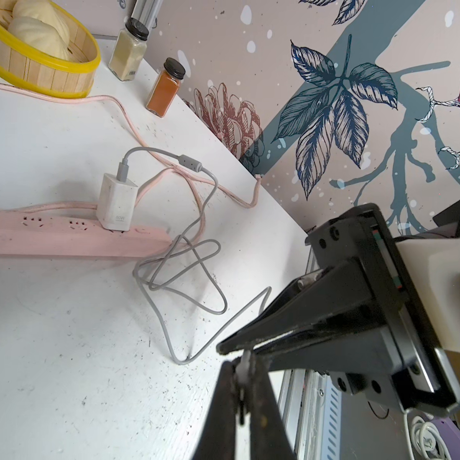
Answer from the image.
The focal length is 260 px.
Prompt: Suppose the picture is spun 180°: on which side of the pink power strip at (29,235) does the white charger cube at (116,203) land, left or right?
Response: left

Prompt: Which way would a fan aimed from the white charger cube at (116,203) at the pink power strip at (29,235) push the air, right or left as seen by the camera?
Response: left

